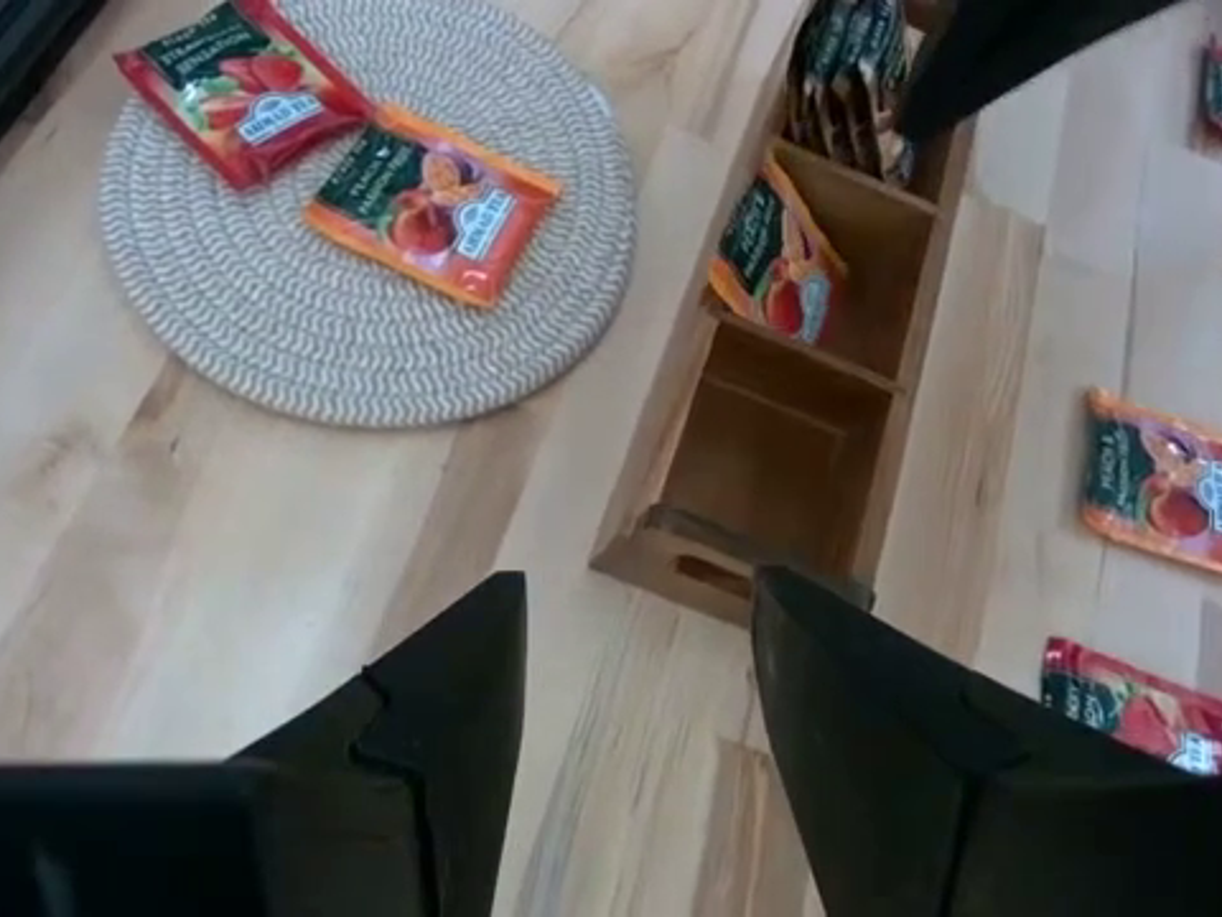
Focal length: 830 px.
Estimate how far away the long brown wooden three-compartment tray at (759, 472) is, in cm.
27.4
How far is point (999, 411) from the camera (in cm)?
33.3
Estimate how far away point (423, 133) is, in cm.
31.9
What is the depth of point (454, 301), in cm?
30.2
